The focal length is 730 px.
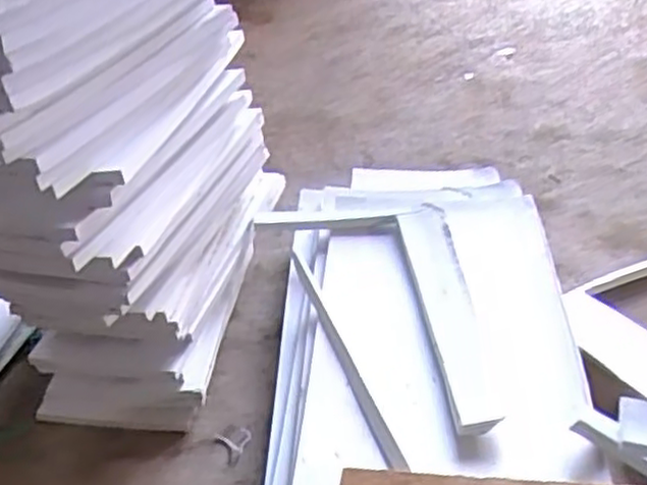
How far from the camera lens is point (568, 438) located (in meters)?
0.528

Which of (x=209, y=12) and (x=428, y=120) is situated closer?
(x=209, y=12)

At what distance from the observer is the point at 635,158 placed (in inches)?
40.28

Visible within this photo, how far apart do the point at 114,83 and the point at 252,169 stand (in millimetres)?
265

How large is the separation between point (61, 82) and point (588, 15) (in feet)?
4.145

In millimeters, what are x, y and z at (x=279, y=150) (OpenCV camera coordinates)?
(-69, -144, 1147)

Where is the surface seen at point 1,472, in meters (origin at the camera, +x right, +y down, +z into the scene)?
(-0.294, 0.210, 0.655)

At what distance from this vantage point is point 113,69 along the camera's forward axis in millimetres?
528

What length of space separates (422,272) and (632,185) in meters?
0.424

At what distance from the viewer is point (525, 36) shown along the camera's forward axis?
141.9 centimetres

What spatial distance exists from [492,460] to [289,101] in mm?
804

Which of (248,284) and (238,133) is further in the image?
(248,284)

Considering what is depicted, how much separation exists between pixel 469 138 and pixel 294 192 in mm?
281

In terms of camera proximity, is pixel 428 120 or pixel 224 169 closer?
pixel 224 169

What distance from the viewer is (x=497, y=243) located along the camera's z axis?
715 millimetres

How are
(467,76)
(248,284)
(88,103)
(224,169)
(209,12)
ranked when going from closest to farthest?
(88,103) → (209,12) → (224,169) → (248,284) → (467,76)

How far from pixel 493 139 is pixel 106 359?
0.659 metres

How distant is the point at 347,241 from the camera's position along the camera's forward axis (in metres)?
0.786

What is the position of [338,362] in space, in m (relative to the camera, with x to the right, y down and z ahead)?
(0.013, 0.102, 0.625)

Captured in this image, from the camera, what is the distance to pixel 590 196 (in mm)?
961

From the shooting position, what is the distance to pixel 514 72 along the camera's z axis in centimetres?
129.5

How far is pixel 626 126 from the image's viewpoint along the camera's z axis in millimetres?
1098

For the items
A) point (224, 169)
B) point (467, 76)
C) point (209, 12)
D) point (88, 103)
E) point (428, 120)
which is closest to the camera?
point (88, 103)
